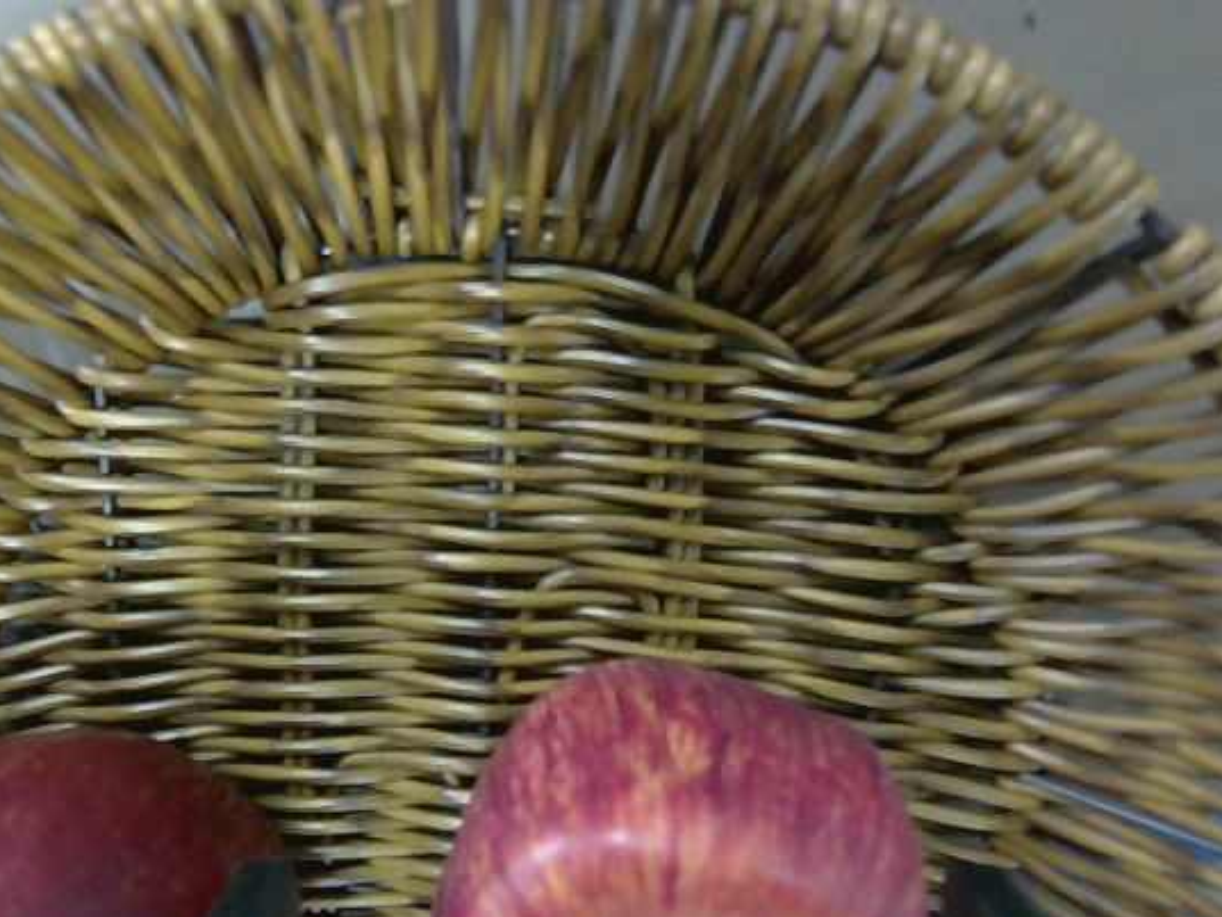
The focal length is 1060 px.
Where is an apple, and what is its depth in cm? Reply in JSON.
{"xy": [681, 877], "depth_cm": 13.2}
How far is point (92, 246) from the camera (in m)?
0.18
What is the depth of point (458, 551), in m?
0.19
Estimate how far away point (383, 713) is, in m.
0.20
